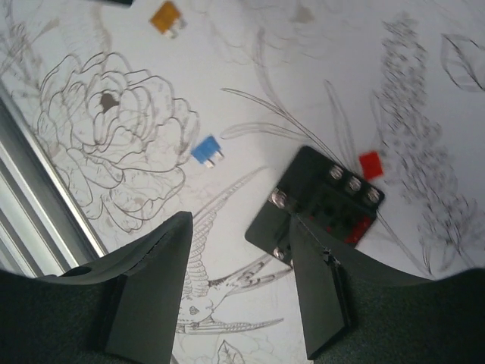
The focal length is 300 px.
What's the depth of the blue fuse at (x=208, y=149) in this frame? It's roughly 22.4 cm from the lens.
How wide is the red fuse at (x=371, y=164), for grasping purposes? Approximately 1.3 cm.
In three-dimensional space, how far apart are the red fuse at (x=371, y=164) and the blue fuse at (x=208, y=149)? Roughly 11.8 cm.
